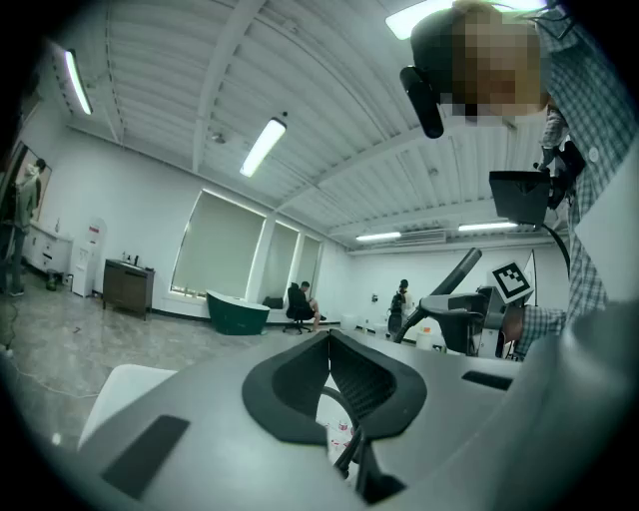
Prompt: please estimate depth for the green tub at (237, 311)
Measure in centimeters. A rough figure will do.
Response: 240

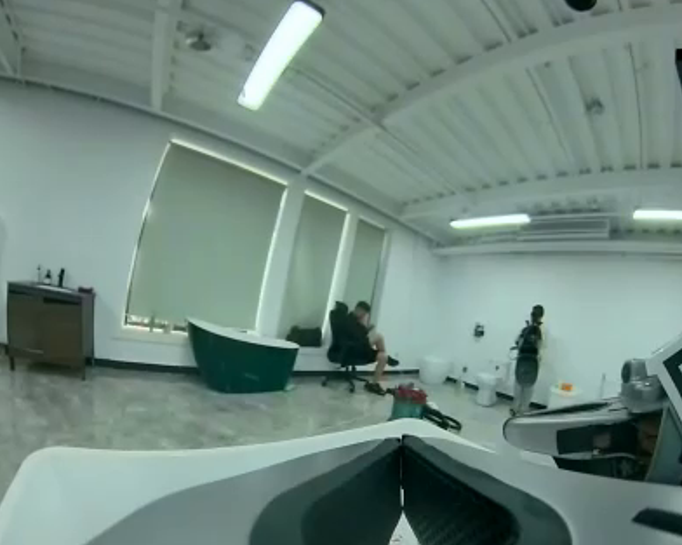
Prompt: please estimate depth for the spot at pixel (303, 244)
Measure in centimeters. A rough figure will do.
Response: 394

